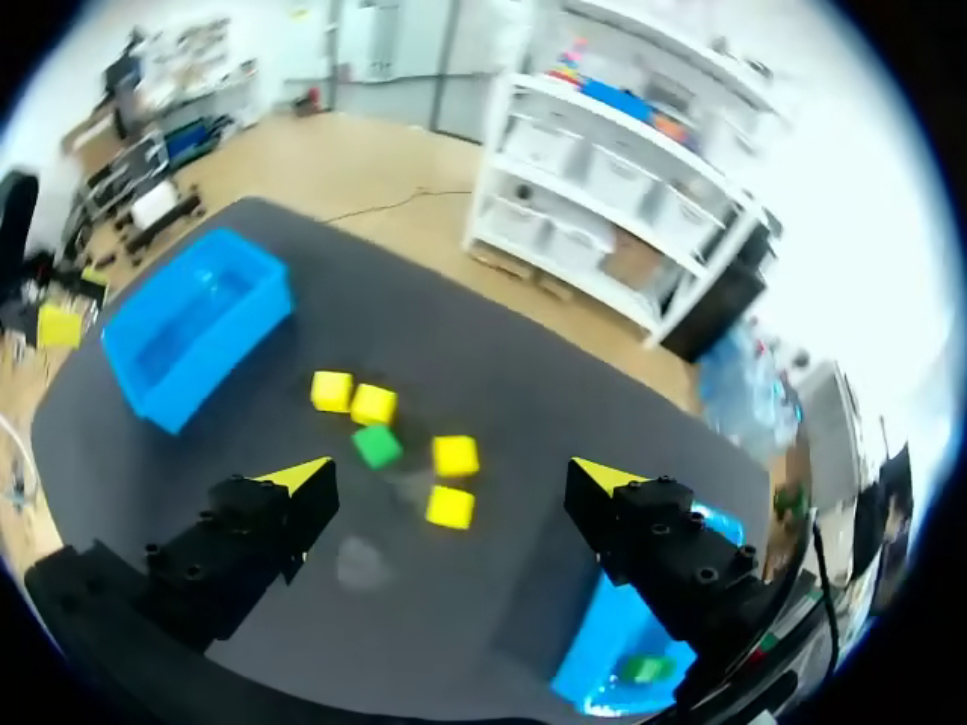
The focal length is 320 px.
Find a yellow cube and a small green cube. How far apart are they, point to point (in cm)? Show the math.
Yellow cube: at (451, 505), depth: about 24.3 cm
Small green cube: at (378, 444), depth: about 26.3 cm
Offset in the image plane: about 7.8 cm
Depth offset = 26.3 - 24.3 = 2.0 cm
Distance = sqrt(offset in the image plane^2 + depth offset^2) = sqrt(7.8^2 + 2.0^2) = 8.1 cm
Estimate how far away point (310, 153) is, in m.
2.024
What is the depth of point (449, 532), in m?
0.255
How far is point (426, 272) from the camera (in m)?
0.432
